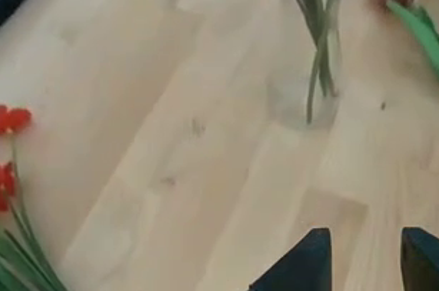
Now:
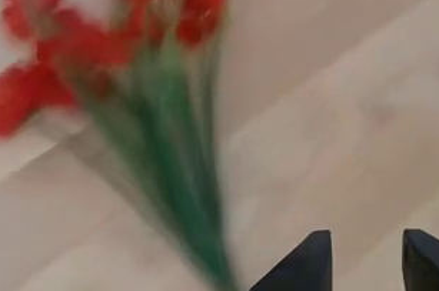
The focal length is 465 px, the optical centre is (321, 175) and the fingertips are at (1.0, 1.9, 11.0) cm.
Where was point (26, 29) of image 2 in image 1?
out of view
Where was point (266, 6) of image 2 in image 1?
[50, 156]
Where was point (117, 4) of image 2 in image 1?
out of view
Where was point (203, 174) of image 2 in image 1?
[54, 290]
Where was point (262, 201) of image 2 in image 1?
[108, 286]
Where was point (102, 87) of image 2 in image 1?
out of view
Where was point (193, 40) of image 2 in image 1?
[3, 206]
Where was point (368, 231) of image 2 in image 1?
[193, 267]
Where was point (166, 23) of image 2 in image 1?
out of view
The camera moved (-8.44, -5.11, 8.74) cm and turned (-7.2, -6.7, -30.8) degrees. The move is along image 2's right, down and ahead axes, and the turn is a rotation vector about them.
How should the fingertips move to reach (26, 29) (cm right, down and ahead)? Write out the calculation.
In image 1: out of view, so can't triangulate
Depth by eye: about 23.0 cm
Right of the camera: about -14.8 cm
Down from the camera: about -7.4 cm
Offset = (right, down, depth) - fingertips = (-14.8, -7.4, 23.0) - (1.0, 1.9, 11.0) = (-15.8, -9.3, 12.0) cm
Between the fingers? no
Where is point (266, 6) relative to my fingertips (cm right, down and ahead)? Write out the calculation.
In image 1: (50, 156)
Lens distortion: small
Corrected for the turn = (50, 156) rotated by (7.2, 6.7, 30.8) degrees = (170, -18)
Parallax in x = 170 - 266 = -96 px
Pixels from centre = 170 - 321 = -151 px
Depth = (focal length * move right - pixels from centre * move ahead) / parallax = (465 * (-8.44) - (-151) * 8.74) / (-96) = (-3924.6 - (-1319.74)) / (-96) = -2604.86 / (-96) = 27.1 cm
Right of the camera = (x - centre x) * depth / focal length = (266 - 321) * 27.1 / 465 = -3.2 cm
Down from the camera = (y - centre y) * depth / focal length = (6 - 175) * 27.1 / 465 = -9.8 cm
Offset = (right, down, depth) - fingertips = (-3.2, -9.8, 27.1) - (1.0, 1.9, 11.0) = (-4.2, -11.7, 16.1) cm
Between the fingers? no
